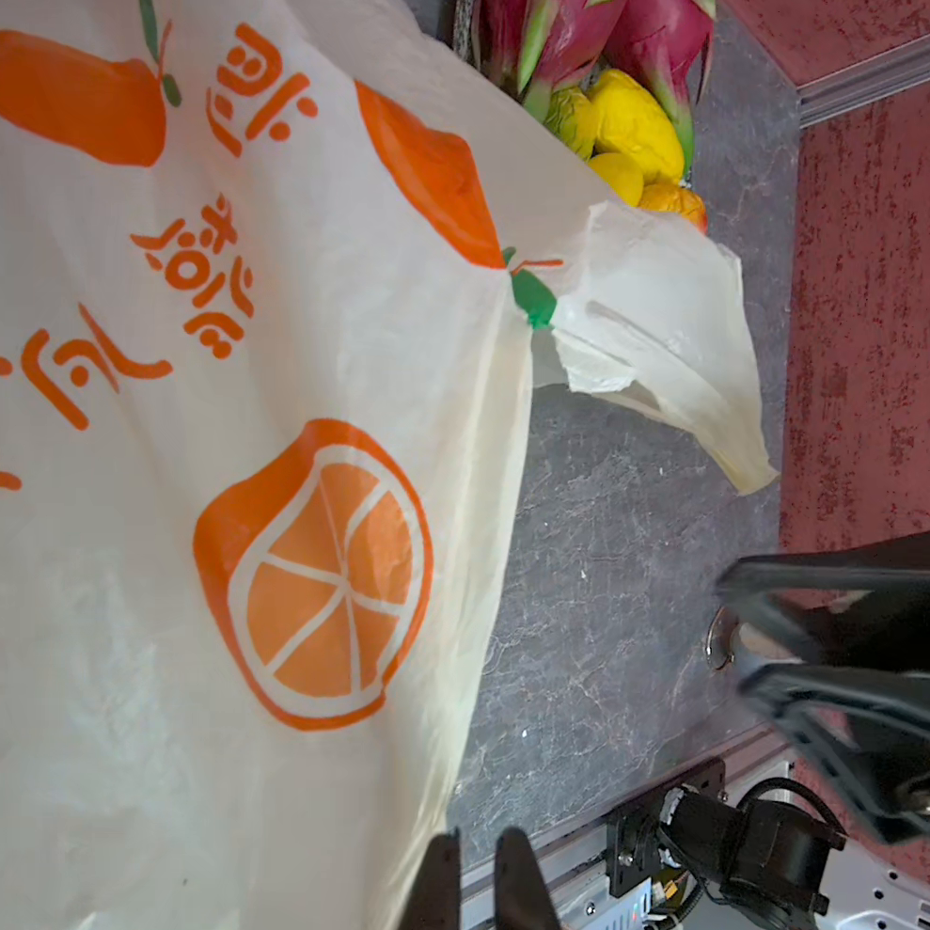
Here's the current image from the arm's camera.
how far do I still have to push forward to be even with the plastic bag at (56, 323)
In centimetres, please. ~6.7 cm
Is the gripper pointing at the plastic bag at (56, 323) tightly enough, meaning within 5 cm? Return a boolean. false
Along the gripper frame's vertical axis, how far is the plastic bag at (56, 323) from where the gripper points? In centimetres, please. up 6.1 cm
